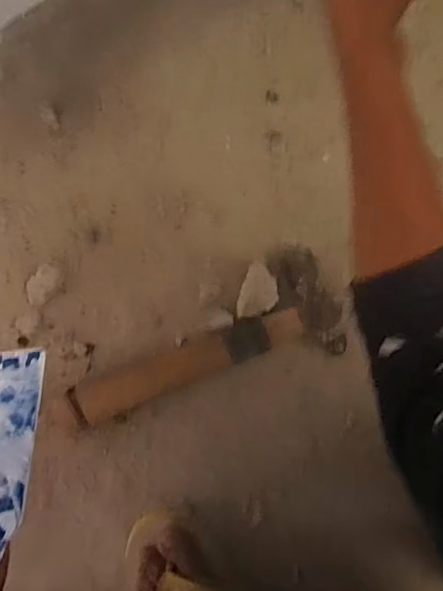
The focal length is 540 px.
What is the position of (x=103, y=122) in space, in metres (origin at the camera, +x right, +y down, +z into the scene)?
(-0.123, -0.180, 0.542)

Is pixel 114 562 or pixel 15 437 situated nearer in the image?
pixel 15 437

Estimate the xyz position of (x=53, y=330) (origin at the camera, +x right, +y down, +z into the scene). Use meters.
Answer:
(-0.170, 0.034, 0.551)

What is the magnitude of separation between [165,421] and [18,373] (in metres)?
0.227

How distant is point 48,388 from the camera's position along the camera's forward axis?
55.5cm

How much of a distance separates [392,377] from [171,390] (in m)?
0.277

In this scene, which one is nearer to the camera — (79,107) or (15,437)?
(15,437)

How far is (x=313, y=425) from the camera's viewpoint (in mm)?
575

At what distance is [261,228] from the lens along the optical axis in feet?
1.822

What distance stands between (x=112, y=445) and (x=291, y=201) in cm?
31.0

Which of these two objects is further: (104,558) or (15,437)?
(104,558)

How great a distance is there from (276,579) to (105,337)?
0.300 m

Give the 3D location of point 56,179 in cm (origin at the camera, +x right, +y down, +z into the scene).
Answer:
(-17.0, -12.0, 54.4)

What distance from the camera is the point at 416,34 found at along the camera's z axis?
55.8cm

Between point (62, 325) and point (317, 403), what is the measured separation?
276mm

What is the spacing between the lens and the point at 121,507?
1.860ft

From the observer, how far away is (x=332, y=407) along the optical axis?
56.9 cm

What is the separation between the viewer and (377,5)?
0.272m

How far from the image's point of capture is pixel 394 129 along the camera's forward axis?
299 mm

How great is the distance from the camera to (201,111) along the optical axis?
0.547m

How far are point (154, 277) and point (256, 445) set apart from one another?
0.206 m
